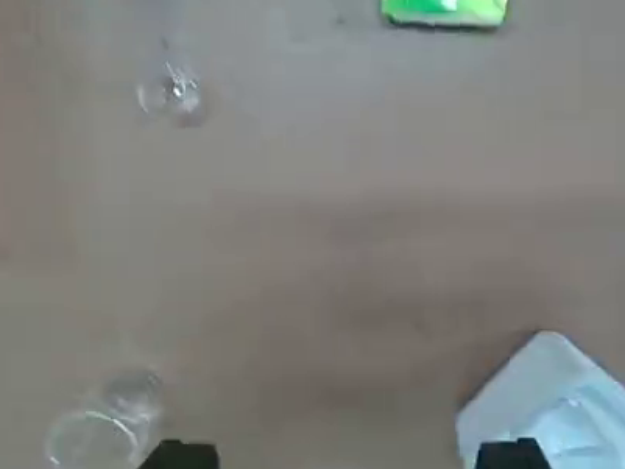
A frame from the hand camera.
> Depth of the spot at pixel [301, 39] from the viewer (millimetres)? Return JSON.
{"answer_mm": 530}
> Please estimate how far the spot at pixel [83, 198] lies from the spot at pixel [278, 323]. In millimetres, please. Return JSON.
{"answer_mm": 212}
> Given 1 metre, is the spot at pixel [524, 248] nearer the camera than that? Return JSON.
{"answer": true}
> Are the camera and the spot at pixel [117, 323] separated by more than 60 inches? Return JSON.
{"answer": false}
